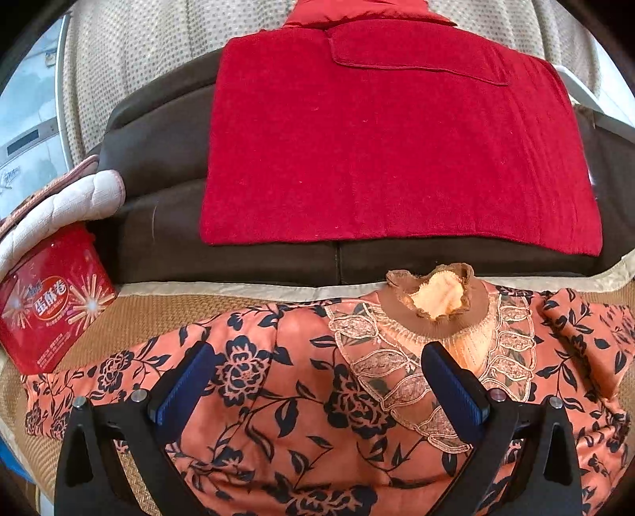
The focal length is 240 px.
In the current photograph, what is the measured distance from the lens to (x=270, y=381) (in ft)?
0.68

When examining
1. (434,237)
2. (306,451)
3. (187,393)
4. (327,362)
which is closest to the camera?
(187,393)

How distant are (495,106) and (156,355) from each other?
0.65 metres

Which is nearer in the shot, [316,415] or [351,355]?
[316,415]

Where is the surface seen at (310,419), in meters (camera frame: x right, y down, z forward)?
(-0.005, 0.121, 0.178)

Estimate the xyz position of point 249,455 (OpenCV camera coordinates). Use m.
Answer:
(-0.052, 0.141, 0.147)

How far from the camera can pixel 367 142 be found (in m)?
0.33

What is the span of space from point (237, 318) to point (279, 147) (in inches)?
10.27

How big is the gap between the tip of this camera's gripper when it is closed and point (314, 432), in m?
0.10

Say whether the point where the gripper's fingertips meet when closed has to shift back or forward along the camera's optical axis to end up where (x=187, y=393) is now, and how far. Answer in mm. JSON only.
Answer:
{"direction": "back", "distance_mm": 51}

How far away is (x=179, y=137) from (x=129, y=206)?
0.17 m

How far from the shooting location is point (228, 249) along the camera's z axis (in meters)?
0.37

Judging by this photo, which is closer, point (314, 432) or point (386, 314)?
point (314, 432)

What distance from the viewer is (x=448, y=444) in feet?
0.45

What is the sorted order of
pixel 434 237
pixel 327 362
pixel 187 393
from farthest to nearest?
pixel 434 237
pixel 327 362
pixel 187 393

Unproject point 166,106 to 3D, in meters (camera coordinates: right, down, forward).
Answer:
(-0.351, -0.392, 0.393)

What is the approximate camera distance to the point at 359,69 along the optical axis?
31.6cm

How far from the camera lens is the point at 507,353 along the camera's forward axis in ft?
0.59

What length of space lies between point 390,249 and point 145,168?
0.53 metres

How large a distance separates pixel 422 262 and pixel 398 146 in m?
0.18

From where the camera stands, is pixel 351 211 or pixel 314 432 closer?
pixel 314 432

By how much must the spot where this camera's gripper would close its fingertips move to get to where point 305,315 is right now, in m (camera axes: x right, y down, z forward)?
(-0.012, 0.011, 0.132)

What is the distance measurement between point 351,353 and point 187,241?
0.32 m

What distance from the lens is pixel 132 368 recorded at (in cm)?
20.9

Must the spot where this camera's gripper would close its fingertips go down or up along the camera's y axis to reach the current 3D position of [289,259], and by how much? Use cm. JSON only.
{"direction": "up", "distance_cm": 5.5}

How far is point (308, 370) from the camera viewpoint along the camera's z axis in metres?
0.21

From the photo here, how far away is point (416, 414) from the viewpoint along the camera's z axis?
16.6 centimetres
